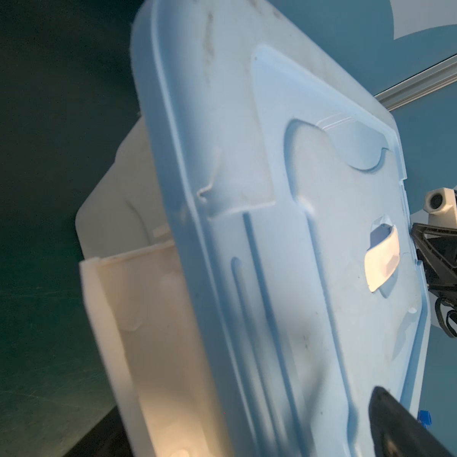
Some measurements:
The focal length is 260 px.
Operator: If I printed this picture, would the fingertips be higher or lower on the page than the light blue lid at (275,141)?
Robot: lower
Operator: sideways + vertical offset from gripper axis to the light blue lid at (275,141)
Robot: right: 0.9 cm, up: 7.8 cm
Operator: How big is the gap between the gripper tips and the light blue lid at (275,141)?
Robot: approx. 8.9 cm
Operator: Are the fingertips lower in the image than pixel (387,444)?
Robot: no
